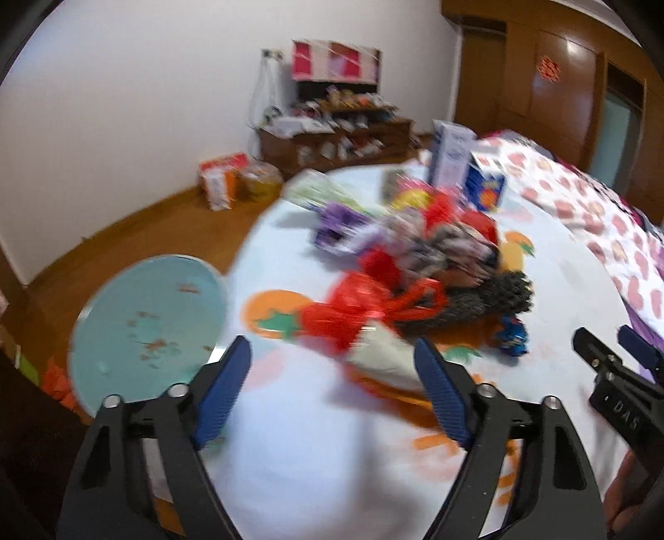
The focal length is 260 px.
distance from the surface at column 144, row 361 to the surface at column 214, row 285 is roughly 21cm
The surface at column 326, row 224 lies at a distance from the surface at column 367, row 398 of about 16cm.
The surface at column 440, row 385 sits 8cm from the camera.
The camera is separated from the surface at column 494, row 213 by 37cm.
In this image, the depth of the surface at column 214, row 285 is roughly 27cm.
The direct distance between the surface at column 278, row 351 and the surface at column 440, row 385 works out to 13cm.
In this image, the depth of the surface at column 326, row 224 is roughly 24cm.
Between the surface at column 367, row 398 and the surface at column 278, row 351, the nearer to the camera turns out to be the surface at column 367, row 398.
